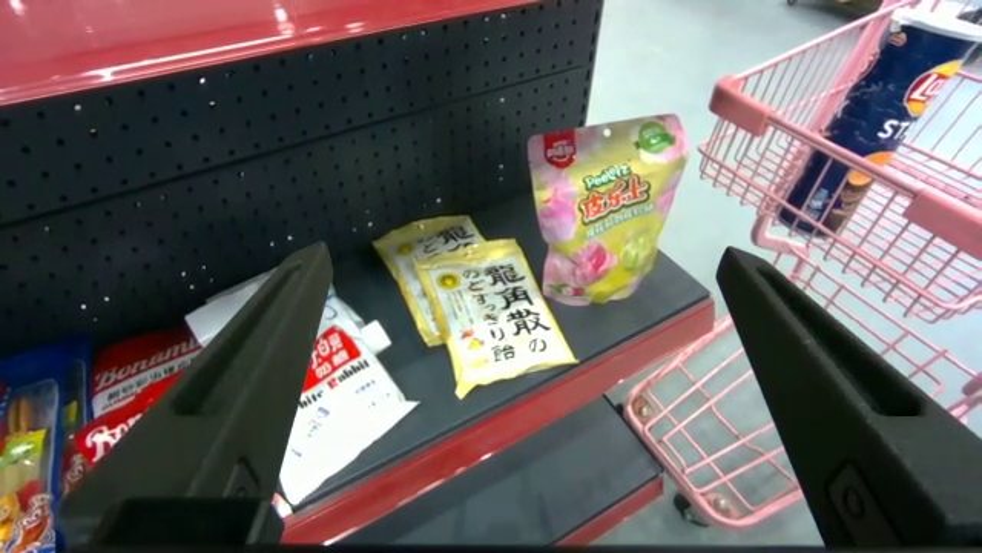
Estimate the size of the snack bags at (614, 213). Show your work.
Real size ≈ 20.0 cm
Opposite edges: (604, 124), (624, 296)
Size in pixels = √((624 − 604)² + (296 − 124)²) = 173 px
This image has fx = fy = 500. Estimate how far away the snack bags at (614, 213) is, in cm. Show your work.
Distance = focal length × real size / size in pixels = 500 × 20.0 / 173 = 57.8 cm
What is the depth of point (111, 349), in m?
0.552
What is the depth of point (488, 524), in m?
0.811
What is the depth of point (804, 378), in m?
0.092
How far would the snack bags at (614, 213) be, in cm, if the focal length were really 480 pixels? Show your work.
Distance = focal length × real size / size in pixels = 480 × 20.0 / 173 = 55.5 cm
